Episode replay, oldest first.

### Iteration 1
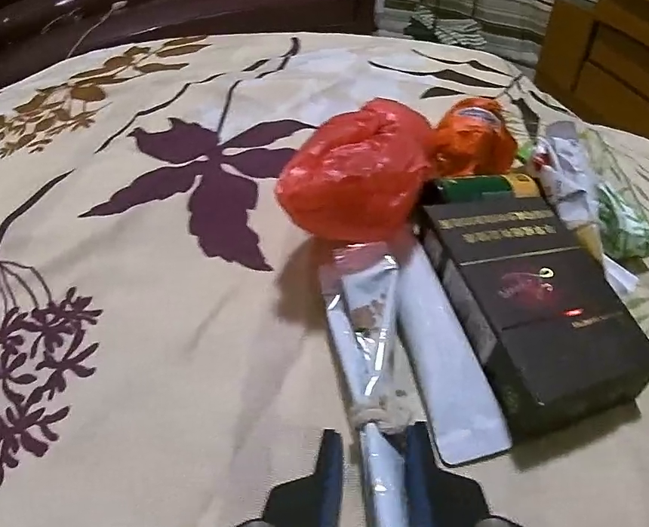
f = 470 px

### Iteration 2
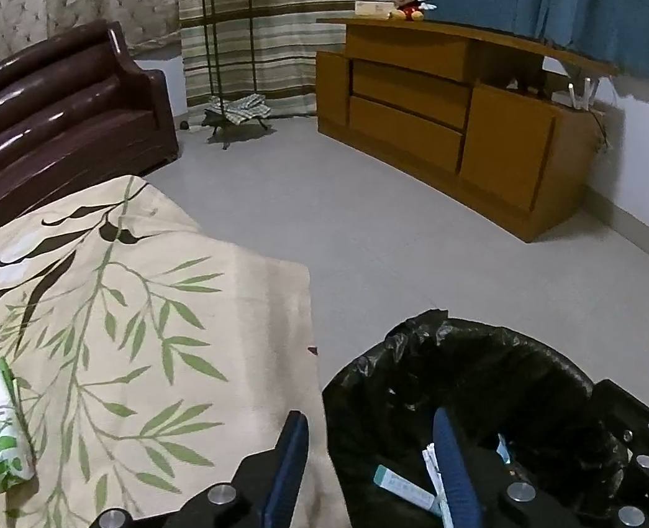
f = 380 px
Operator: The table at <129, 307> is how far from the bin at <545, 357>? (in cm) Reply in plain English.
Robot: Roughly 31.1 centimeters in a straight line.
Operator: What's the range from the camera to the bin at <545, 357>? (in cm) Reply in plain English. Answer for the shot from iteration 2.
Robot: Roughly 27.4 centimeters.
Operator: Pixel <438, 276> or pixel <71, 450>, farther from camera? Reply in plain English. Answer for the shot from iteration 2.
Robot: My answer is pixel <438, 276>.
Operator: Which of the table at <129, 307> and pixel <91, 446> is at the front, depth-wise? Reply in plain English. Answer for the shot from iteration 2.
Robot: Pixel <91, 446> is nearer the lens.
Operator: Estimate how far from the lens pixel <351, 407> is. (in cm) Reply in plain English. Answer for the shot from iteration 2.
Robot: Around 28.8 centimeters.
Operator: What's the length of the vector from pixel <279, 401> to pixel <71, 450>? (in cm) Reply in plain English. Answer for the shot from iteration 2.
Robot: About 10.3 centimeters apart.
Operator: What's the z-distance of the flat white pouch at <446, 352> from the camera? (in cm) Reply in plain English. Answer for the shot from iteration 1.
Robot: 13.8 centimeters or so.
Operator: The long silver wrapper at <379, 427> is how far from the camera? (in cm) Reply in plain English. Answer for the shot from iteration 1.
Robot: It's roughly 11.5 centimeters from the lens.
